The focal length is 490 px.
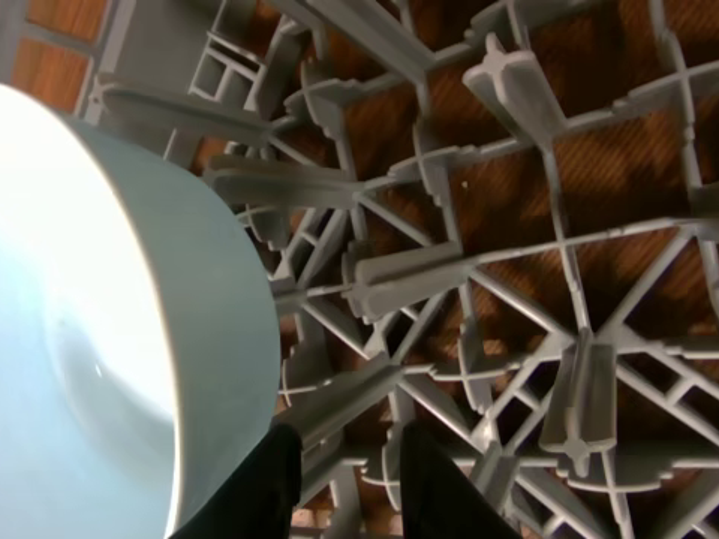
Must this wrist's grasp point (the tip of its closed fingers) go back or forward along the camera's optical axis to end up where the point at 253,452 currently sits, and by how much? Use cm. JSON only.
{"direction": "back", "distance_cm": 1.8}

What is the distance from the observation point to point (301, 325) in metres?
0.21

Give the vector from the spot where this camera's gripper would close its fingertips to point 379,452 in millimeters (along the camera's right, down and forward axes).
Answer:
(11, 43, 112)

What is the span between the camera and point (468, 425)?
0.609ft

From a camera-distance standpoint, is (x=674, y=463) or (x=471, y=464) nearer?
(x=674, y=463)

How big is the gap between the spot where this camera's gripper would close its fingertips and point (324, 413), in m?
0.05

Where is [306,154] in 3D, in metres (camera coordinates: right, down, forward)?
(-0.023, -0.049, 0.207)

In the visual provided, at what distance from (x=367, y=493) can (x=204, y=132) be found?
0.17m

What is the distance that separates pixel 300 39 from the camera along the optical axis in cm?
20.3

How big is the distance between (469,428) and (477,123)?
11.4 centimetres

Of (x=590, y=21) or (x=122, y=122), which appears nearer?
(x=590, y=21)

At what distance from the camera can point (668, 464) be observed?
0.15 m

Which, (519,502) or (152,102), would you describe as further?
(519,502)

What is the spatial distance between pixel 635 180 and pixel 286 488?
0.14 metres

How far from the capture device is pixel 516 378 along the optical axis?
17.2 centimetres

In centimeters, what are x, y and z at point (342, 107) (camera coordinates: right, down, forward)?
(-0.7, -6.6, 19.7)

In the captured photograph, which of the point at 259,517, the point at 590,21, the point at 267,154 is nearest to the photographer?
the point at 259,517

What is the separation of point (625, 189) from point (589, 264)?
0.03 metres

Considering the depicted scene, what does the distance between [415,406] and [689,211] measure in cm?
11.8

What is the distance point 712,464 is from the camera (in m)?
0.15

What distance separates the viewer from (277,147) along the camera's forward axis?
21.0cm

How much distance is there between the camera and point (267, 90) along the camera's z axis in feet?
0.68

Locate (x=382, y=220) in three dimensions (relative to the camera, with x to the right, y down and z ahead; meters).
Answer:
(0.009, -0.020, 0.198)

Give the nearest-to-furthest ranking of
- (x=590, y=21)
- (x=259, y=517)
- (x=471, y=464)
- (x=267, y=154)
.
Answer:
(x=259, y=517) → (x=590, y=21) → (x=471, y=464) → (x=267, y=154)

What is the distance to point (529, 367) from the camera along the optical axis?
17.0 centimetres

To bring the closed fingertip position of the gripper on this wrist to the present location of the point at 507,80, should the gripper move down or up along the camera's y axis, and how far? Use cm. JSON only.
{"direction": "up", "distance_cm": 7.1}

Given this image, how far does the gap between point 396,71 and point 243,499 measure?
0.497ft
